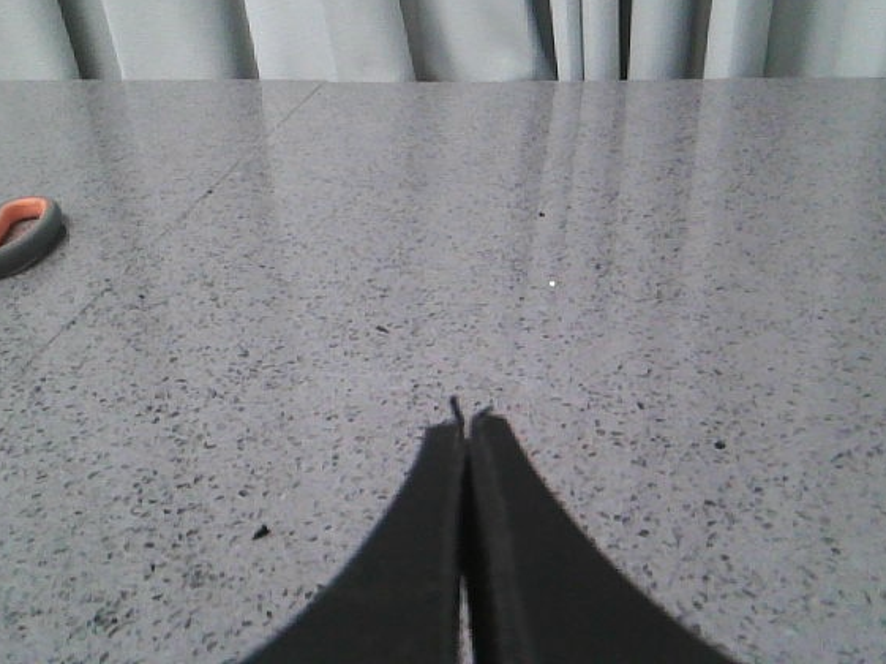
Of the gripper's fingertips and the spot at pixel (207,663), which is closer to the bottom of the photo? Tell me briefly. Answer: The spot at pixel (207,663) is nearer the bottom of the photo than the gripper's fingertips.
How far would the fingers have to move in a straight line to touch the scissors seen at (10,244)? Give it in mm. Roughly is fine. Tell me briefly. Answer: Around 308 millimetres to the scissors seen at (10,244).
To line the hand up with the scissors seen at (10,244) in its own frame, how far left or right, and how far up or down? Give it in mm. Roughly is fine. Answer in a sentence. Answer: The gripper should go 200 millimetres to the left and 40 millimetres down.
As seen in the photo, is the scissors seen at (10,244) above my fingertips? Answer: Yes.
